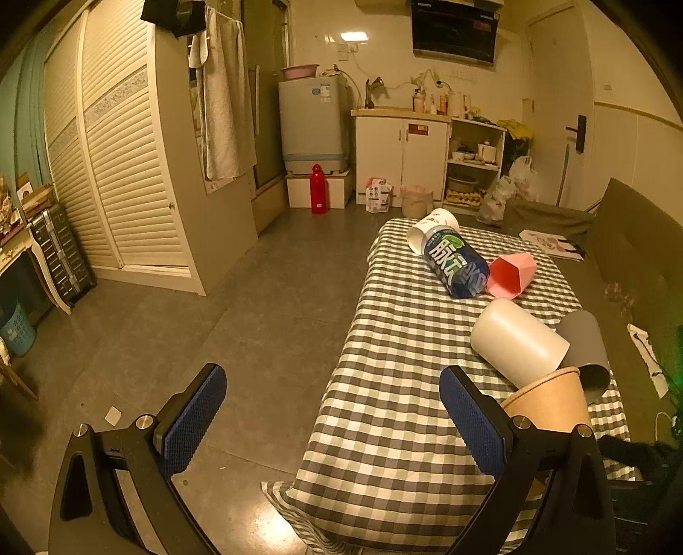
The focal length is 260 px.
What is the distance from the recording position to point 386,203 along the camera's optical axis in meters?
1.934

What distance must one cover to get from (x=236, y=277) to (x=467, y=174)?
6.464ft

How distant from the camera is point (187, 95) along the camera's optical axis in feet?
2.514

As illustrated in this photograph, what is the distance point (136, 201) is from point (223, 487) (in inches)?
49.33

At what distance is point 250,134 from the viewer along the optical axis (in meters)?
1.283

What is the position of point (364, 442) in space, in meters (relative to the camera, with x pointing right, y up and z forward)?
(0.028, -0.128, 0.198)

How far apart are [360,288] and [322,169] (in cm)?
117.4

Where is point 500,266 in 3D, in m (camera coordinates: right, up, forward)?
(0.249, 0.038, 0.330)

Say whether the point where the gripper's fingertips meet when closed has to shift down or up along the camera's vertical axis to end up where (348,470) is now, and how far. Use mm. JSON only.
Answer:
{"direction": "down", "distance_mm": 110}

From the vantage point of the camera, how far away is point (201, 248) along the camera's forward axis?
3.726 ft

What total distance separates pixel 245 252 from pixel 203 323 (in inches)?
23.89

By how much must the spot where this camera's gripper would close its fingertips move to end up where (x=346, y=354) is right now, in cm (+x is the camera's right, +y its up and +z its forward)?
(1.6, -3.2, 14.8)

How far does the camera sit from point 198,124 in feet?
3.007

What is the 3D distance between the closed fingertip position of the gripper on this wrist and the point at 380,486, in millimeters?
129

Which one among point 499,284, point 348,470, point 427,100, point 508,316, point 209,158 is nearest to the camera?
point 348,470

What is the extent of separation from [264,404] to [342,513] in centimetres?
69.0

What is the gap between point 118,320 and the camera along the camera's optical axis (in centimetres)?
106.2

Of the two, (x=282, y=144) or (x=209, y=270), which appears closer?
(x=209, y=270)

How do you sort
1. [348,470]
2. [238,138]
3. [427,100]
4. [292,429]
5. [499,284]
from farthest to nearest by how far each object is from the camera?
[427,100] > [238,138] > [292,429] > [499,284] > [348,470]

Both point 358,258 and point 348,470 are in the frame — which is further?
point 358,258

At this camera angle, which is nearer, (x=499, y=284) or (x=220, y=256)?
(x=499, y=284)

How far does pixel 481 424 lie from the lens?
0.069 m

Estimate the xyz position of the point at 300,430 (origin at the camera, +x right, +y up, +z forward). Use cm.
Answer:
(-9.4, -41.2, 70.0)

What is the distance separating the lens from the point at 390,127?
5.456 feet

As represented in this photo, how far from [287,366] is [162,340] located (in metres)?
0.596

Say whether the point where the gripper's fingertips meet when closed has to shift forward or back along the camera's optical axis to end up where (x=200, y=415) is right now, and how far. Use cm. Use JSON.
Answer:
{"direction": "back", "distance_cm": 5.1}

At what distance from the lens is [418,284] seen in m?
0.372
